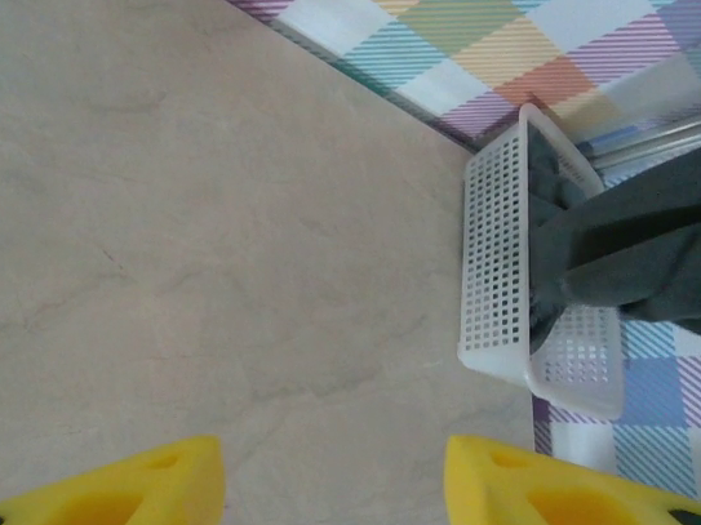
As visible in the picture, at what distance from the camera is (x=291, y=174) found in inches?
18.40

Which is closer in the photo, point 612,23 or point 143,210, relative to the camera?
point 143,210

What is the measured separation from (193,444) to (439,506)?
516 millimetres

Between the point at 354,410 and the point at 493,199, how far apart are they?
305mm

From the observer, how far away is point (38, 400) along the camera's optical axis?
290 mm

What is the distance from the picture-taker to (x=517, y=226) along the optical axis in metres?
0.56

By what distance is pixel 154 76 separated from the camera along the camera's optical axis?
385 millimetres

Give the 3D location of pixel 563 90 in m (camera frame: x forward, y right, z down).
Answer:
(0.622, 0.257, -0.207)

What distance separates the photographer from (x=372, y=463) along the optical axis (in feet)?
1.56

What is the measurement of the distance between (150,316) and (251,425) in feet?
0.38

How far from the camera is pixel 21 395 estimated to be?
0.28 m

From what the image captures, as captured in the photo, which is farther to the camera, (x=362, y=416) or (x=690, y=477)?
(x=690, y=477)

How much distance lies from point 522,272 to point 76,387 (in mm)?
423

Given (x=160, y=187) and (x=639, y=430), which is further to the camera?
(x=639, y=430)

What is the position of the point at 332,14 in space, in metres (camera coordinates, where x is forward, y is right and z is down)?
(0.489, -0.018, -0.239)

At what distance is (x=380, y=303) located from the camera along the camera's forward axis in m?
0.52

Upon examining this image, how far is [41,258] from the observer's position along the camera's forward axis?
1.004ft

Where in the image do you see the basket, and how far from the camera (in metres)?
(498,268), 0.571 metres
